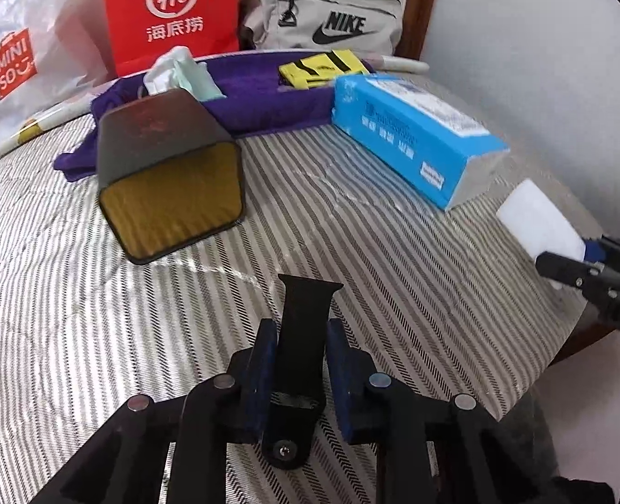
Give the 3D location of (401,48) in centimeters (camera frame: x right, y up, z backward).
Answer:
(26.7, 58.2, -62.7)

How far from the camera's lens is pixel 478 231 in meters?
0.202

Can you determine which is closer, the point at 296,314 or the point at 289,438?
the point at 289,438

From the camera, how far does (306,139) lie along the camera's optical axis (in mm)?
255

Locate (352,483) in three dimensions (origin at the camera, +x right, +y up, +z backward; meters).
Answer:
(0.020, -0.102, -0.093)

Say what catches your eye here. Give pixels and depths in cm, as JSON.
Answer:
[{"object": "black strap", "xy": [305, 318], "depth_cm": 13.2}]

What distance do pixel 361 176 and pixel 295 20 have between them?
1.277 ft

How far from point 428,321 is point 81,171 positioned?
12.13 inches

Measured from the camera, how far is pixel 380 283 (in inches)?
6.37

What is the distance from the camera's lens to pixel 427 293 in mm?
162

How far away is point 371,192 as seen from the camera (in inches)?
8.31

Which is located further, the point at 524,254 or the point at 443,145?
the point at 524,254

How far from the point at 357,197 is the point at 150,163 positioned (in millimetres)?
143

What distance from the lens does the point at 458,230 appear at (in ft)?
0.655

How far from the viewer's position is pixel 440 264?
177mm

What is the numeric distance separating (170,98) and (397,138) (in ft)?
0.586

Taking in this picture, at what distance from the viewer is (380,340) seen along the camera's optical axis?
14.0cm
